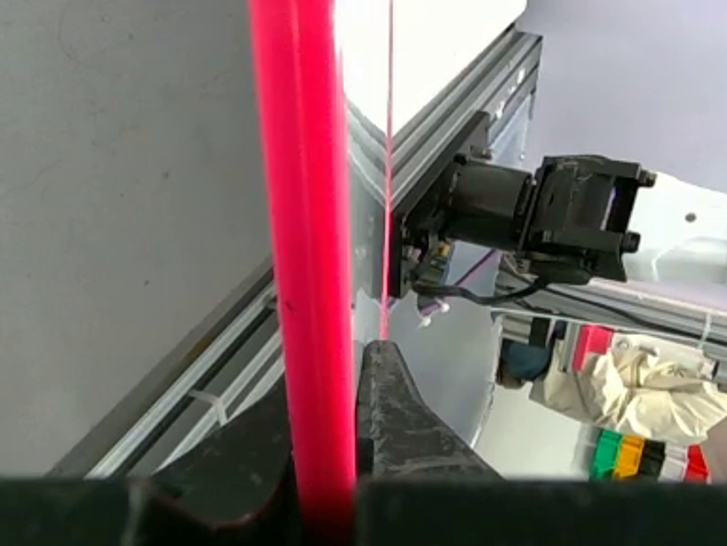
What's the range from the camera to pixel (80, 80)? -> It's about 8.2 inches away.
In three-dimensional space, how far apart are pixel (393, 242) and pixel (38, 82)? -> I'd say 12.4 inches.
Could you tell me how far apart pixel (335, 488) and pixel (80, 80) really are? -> 6.7 inches or so.
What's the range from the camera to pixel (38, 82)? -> It's 7.7 inches away.
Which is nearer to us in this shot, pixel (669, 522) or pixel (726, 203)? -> Pixel (669, 522), by the look of it.
